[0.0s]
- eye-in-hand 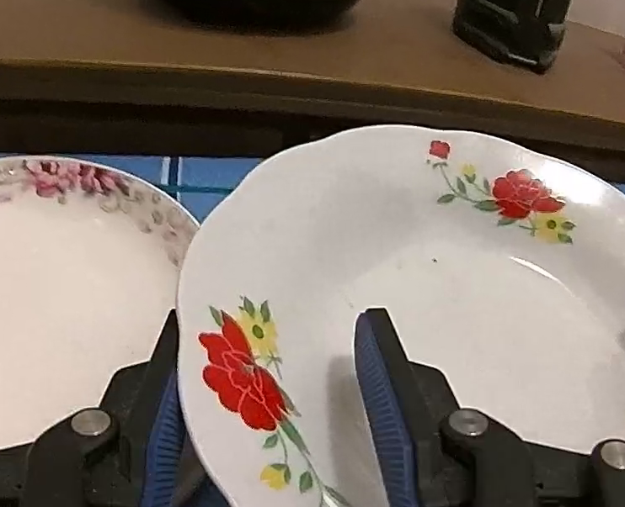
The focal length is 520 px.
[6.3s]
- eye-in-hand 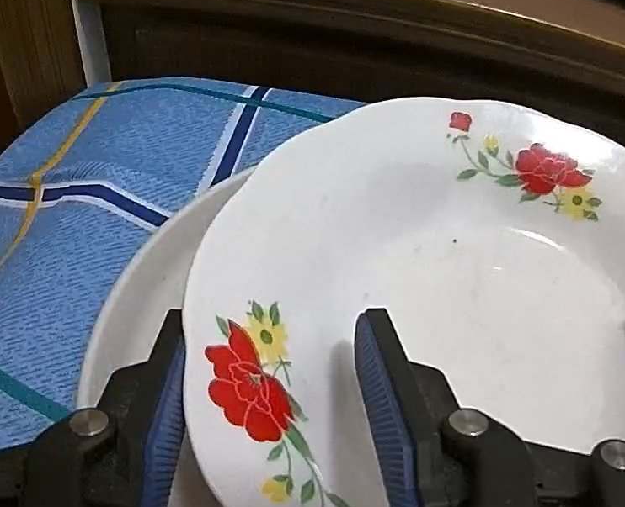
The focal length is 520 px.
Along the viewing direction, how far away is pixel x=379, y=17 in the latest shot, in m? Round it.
~0.24 metres.
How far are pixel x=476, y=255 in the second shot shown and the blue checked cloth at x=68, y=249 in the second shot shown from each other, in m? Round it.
~0.14 metres.
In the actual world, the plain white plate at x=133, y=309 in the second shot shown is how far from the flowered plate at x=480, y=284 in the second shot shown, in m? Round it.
~0.11 metres.
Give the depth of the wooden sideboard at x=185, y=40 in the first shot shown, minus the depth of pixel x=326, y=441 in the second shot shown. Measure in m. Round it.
0.22 metres.
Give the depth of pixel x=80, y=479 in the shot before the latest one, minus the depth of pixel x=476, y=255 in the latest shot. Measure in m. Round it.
-0.10 metres.
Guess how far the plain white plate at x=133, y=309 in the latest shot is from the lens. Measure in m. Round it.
~0.14 metres.
